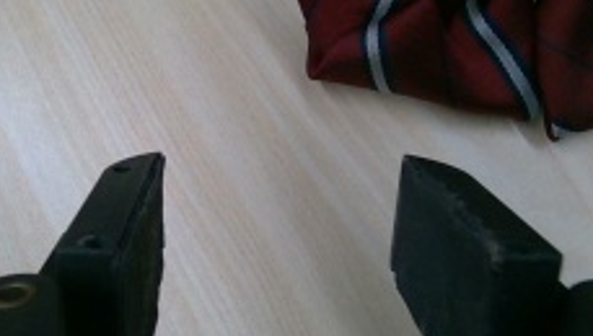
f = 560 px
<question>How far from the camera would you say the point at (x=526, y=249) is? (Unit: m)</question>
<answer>0.073 meters</answer>
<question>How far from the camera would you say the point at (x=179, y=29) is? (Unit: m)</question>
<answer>0.186 meters</answer>
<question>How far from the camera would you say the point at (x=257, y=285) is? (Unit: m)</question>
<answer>0.172 meters</answer>
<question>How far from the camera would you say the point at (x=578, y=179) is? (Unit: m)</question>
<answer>0.177 meters</answer>
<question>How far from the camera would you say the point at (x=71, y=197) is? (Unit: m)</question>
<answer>0.177 meters</answer>
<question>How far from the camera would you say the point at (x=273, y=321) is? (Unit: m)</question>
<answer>0.170 meters</answer>
